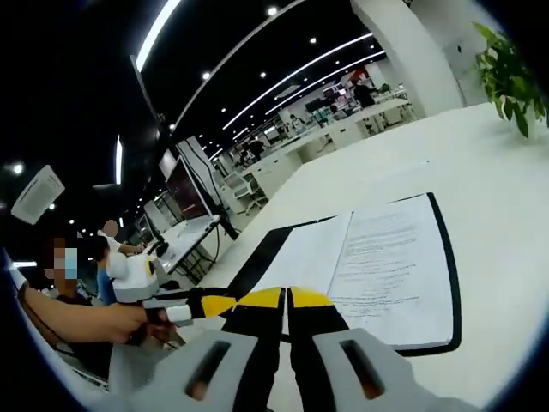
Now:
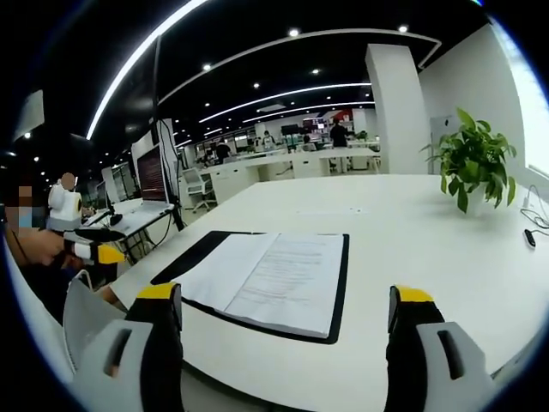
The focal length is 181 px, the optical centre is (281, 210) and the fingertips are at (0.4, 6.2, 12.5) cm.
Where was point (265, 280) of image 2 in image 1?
[354, 281]
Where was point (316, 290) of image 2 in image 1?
[423, 280]
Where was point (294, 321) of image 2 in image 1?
[408, 334]
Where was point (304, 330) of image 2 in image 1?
[423, 343]
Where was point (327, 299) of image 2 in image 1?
[440, 290]
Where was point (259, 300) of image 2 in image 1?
[355, 314]
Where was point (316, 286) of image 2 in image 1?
[421, 273]
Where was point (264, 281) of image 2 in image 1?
[354, 284]
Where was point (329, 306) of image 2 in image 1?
[446, 299]
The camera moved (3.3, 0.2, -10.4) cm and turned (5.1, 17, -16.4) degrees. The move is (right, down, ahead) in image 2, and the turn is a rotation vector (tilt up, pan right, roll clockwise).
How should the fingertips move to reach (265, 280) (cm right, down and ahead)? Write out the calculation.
Same point in image 1: (354, 281)
Lens distortion: too large to triangulate
Depth by eye ≈ 35.4 cm
Right of the camera ≈ -3.3 cm
Down from the camera ≈ 14.4 cm
Offset = (right, down, depth) - fingertips = (-3.3, 14.4, 35.4) - (0.4, 6.2, 12.5) = (-3.7, 8.2, 22.9) cm
Would closing now pinch that exact spot? no
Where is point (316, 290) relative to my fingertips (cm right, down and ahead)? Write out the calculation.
Same point in image 1: (423, 280)
Lens distortion: too large to triangulate
Depth by eye ≈ 30.2 cm
Right of the camera ≈ 6.3 cm
Down from the camera ≈ 14.6 cm
Offset = (right, down, depth) - fingertips = (6.3, 14.6, 30.2) - (0.4, 6.2, 12.5) = (5.9, 8.4, 17.7) cm
Would closing now pinch that exact spot? no
